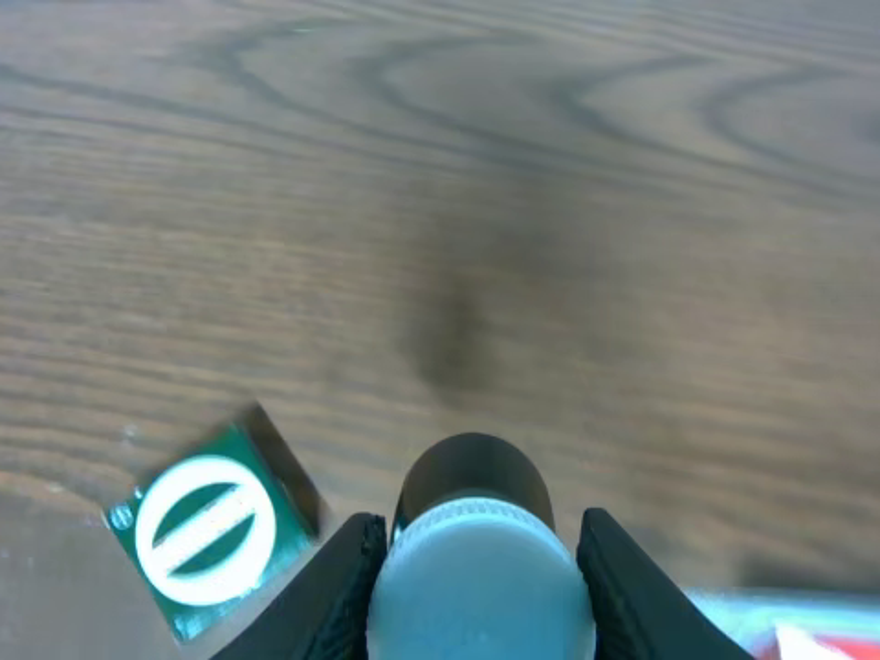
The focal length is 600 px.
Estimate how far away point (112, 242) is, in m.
0.30
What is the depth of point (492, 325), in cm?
30.4
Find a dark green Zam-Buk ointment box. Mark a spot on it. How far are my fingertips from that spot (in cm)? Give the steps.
Where the fingertips would meet: at (459, 542), depth ≈ 9.5 cm
Dark green Zam-Buk ointment box: at (213, 528), depth ≈ 24.5 cm
Ahead = object depth - fingertip depth = 24.5 - 9.5 = 15.0 cm
Right of the fingertips ≈ -10.3 cm
Down from the fingertips ≈ 4.8 cm
Distance = √(ahead² + right² + down²) = √(15.0² + (-10.3)² + 4.8²) = 18.8 cm
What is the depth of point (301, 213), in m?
0.32
